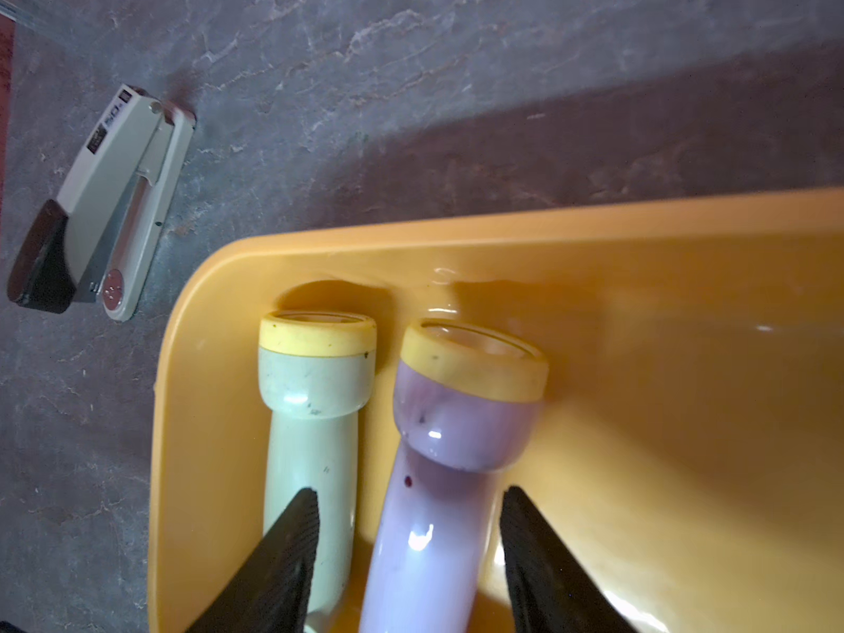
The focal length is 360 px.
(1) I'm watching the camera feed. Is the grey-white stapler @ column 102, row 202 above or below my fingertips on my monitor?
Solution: Above
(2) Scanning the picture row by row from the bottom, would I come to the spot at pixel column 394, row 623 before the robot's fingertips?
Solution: Yes
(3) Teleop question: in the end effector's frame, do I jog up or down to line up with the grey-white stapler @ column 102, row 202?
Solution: Up
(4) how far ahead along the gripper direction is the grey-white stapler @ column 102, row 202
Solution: 6.3 in
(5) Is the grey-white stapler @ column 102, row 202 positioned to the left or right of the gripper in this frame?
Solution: Left
